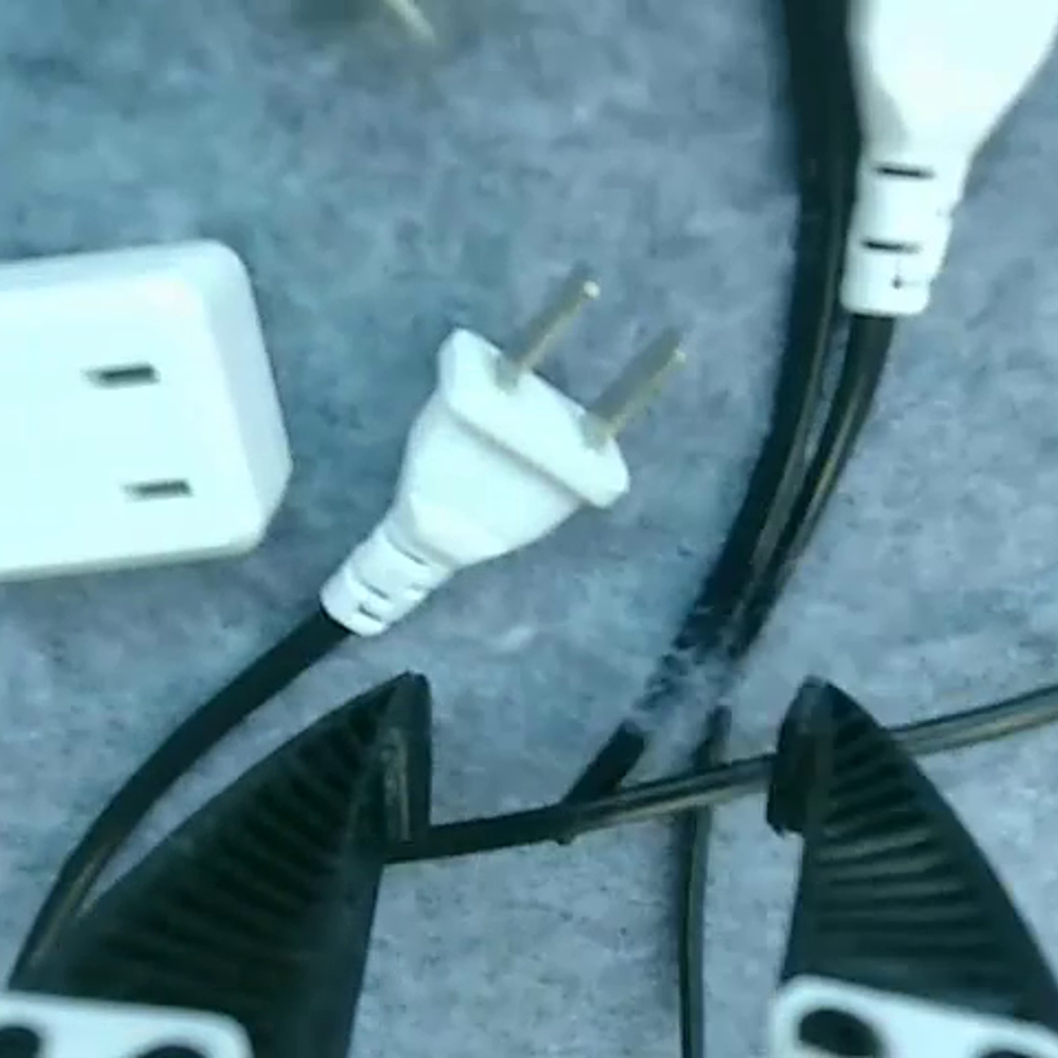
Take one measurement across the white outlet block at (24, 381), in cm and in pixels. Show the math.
True size ≈ 3.3 cm
Edge pixels: (11, 263), (46, 574)
Size in the image = √((46 − 11)² + (574 − 263)²) = 313 px
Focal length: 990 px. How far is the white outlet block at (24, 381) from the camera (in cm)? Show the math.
Distance from the camera = focal length × true size / size in the image = 990 × 3.3 / 313 = 10.4 cm
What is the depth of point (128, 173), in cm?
10.7
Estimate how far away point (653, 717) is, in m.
0.140
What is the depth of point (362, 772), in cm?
10.6
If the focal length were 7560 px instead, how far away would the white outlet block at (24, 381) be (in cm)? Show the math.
Distance from the camera = focal length × true size / size in the image = 7560 × 3.3 / 313 = 79.7 cm
